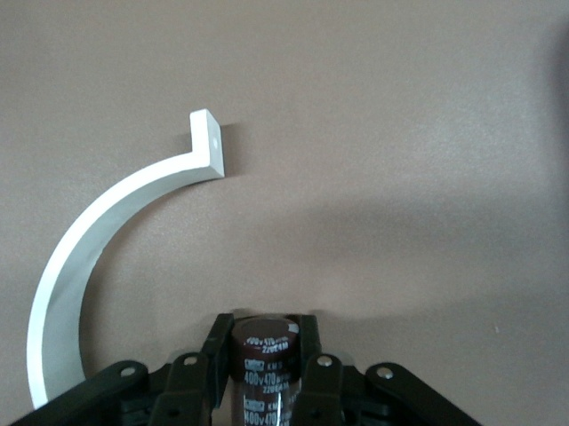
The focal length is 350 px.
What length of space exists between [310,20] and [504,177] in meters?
0.12

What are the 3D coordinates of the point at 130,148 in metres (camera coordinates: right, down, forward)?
(-0.076, -0.033, 0.167)

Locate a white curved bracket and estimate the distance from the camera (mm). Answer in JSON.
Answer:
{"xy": [99, 226], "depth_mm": 147}

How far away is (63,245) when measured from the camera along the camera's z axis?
0.14m

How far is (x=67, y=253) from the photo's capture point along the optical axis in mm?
142

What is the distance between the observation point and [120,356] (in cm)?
16.5

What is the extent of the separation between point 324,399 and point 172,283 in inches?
3.96

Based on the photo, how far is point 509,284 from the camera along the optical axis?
0.540ft

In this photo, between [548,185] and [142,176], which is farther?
[548,185]

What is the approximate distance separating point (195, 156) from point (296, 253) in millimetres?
64

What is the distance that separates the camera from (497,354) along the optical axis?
0.16 meters

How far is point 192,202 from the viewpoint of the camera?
0.17m

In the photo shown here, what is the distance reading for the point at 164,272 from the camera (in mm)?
166

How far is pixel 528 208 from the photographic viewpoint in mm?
165

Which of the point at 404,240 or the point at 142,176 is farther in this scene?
the point at 404,240

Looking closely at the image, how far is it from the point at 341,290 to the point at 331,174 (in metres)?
0.06

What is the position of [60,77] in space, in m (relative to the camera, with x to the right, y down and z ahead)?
(-0.111, -0.068, 0.167)
